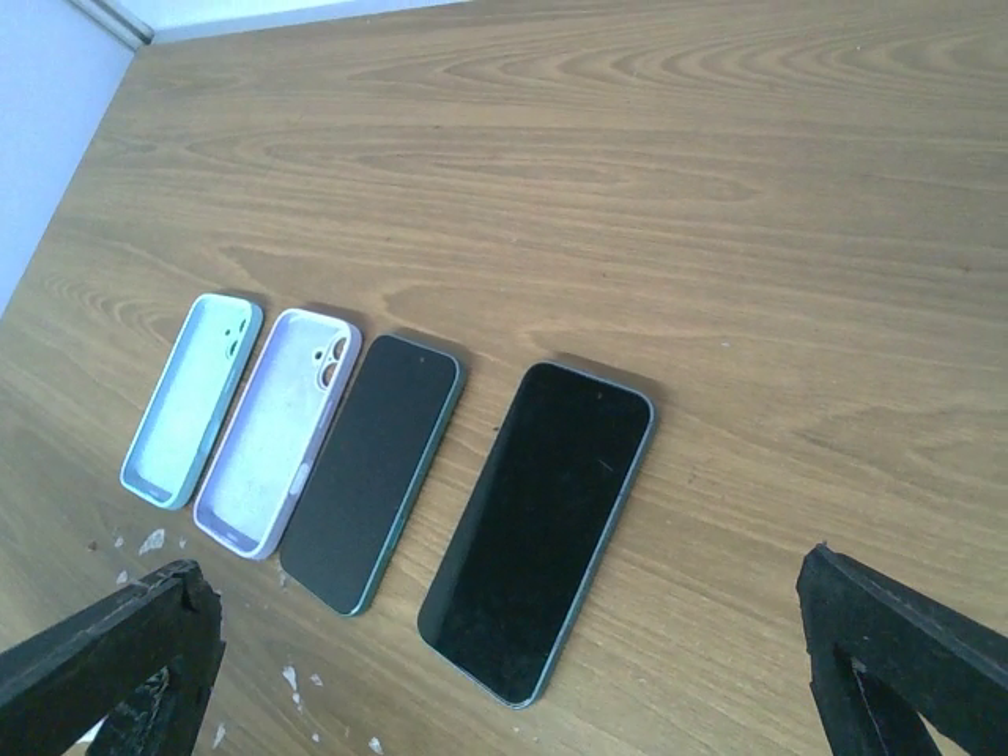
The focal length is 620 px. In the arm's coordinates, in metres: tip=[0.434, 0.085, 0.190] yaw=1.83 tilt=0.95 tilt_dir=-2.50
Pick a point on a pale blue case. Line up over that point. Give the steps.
Pale blue case: at (189, 397)
Where the gripper would land: (720, 615)
Gap right in the image ≈ -0.345 m
Gap up in the image ≈ 0.154 m
Image right, in the arm's axes = (cos(yaw), sin(yaw)) = (cos(1.83), sin(1.83)) = (-0.256, 0.967)
Image up, in the arm's axes = (-sin(yaw), cos(yaw)) = (-0.967, -0.256)
Move = gap right * image right + gap up * image up = -0.345 * (-0.256, 0.967) + 0.154 * (-0.967, -0.256) = (-0.061, -0.373) m
Goal = tip + move = (0.434, 0.085) + (-0.061, -0.373) = (0.373, -0.288) m
Distance to move = sqrt((-0.061)^2 + (-0.373)^2) = 0.378 m
Lined up to begin with (within 0.02 m)? 0.378 >= 0.02, so no
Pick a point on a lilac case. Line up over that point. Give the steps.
Lilac case: at (279, 427)
Where the gripper would land: (720, 615)
Gap right in the image ≈ -0.251 m
Gap up in the image ≈ 0.116 m
Image right, in the arm's axes = (cos(yaw), sin(yaw)) = (cos(1.83), sin(1.83)) = (-0.256, 0.967)
Image up, in the arm's axes = (-sin(yaw), cos(yaw)) = (-0.967, -0.256)
Move = gap right * image right + gap up * image up = -0.251 * (-0.256, 0.967) + 0.116 * (-0.967, -0.256) = (-0.048, -0.272) m
Goal = tip + move = (0.434, 0.085) + (-0.048, -0.272) = (0.386, -0.187) m
Distance to move = sqrt((-0.048)^2 + (-0.272)^2) = 0.276 m
Lined up to begin with (within 0.02 m)? 0.276 >= 0.02, so no
